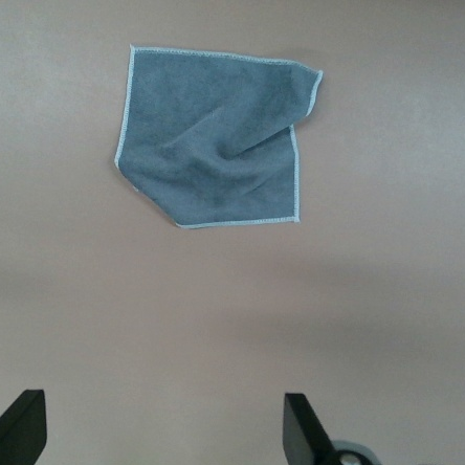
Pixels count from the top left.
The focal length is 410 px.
To point the jaws dead-on at the towel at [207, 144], how much should they move horizontally and vertically in the gripper frame?
[1] 3.0 centimeters to the left; 15.7 centimeters up
[2] 3.0 centimeters to the right; 15.7 centimeters down
[3] 3.0 centimeters to the left; 15.7 centimeters down
[4] 3.0 centimeters to the right; 15.7 centimeters up
-> 4
how much further forward from fingertips to the towel
[1] 19.3 centimeters
[2] 5.1 centimeters
[3] 37.6 centimeters
[4] 9.9 centimeters
-> 3
